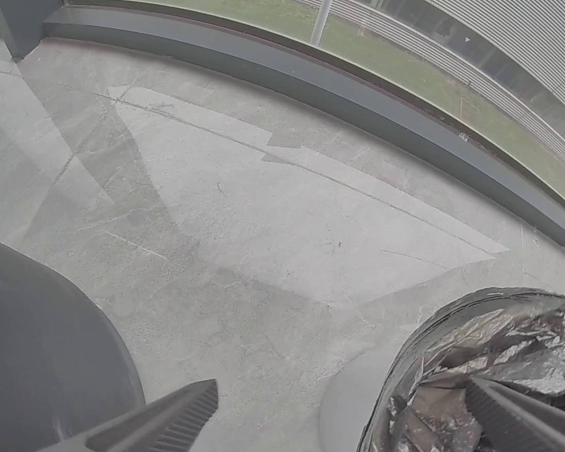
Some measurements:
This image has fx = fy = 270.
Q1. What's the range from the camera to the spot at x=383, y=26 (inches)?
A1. ~13.3 in

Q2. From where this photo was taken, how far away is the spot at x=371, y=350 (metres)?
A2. ~0.293 m

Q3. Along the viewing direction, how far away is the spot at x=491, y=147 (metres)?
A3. ~0.394 m

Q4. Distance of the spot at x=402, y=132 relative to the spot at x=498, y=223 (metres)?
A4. ~0.245 m

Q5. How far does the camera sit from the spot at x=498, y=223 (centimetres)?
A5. ~38.3 cm

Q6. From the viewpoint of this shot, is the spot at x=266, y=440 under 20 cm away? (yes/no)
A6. no

